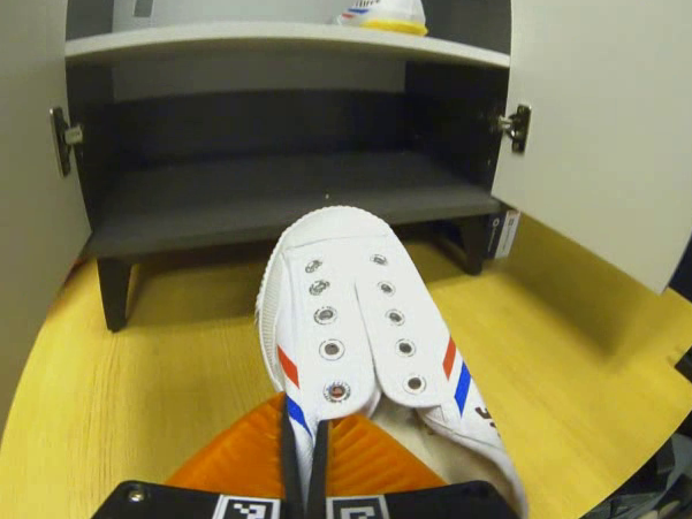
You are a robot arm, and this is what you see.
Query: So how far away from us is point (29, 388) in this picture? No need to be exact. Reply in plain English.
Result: Judging by eye, point (29, 388) is 9in from the camera.
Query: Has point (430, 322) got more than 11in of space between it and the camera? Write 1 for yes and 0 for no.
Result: 0
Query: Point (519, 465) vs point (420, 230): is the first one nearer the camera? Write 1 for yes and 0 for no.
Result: 1
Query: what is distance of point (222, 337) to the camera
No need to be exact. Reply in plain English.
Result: Point (222, 337) sits 13in from the camera.
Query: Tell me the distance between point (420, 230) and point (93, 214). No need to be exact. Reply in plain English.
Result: Point (420, 230) and point (93, 214) sit about 18in from each other.
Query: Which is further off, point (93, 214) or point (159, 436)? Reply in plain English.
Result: Of point (93, 214) and point (159, 436), the one sitting further away is point (93, 214).
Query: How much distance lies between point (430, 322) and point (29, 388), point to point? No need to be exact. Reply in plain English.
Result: Measured point to point, point (430, 322) and point (29, 388) are 14in apart.
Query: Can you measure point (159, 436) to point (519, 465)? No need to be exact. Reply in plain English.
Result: The distance of point (159, 436) from point (519, 465) is about 11in.
